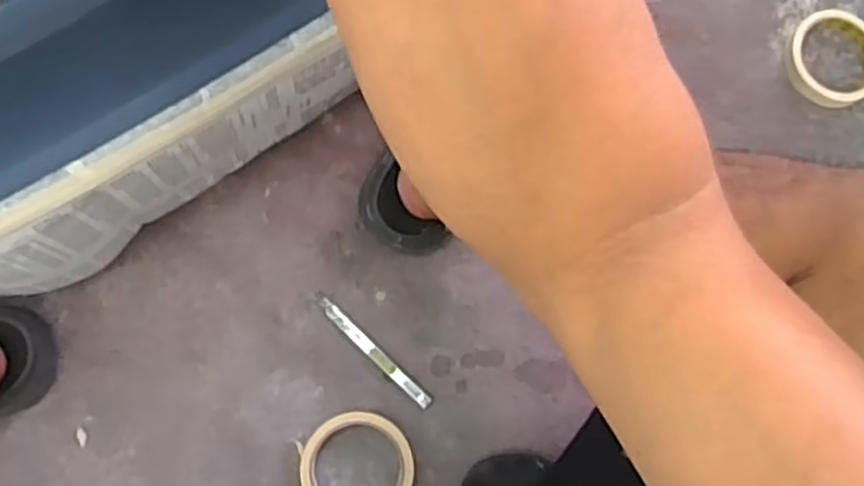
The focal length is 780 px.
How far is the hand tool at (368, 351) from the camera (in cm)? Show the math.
Edges: (317, 297), (428, 406)
Real span parallel to the image plane: about 14.0 cm
Apparent span = sqrt((428 - 317)^2 + (406 - 297)^2) = 156 px
Depth = focal length * real span / apparent span = 780 * 14.0 / 156 = 70.0 cm
